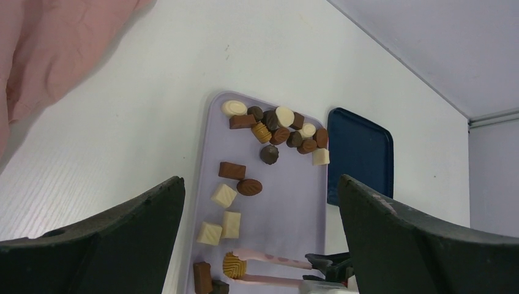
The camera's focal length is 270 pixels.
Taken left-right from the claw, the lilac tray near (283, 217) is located 3.3cm right.
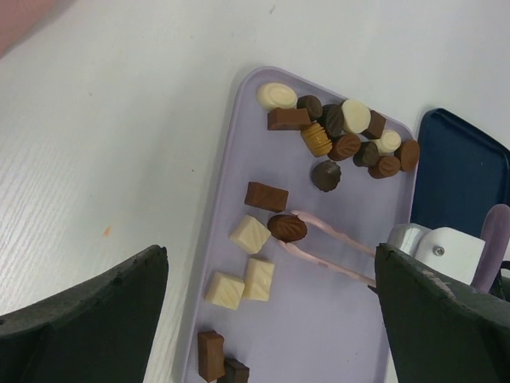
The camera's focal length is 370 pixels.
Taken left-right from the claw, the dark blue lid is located 25.3cm right.
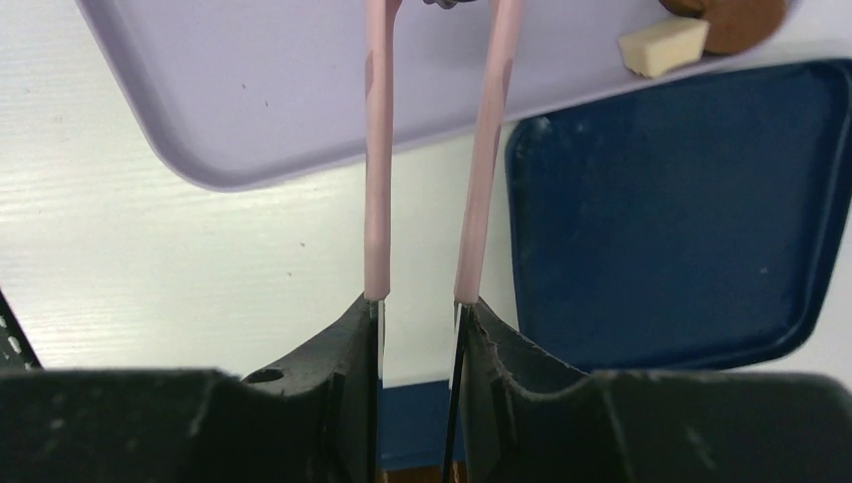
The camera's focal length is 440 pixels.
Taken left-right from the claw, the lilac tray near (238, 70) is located 8.4cm left.
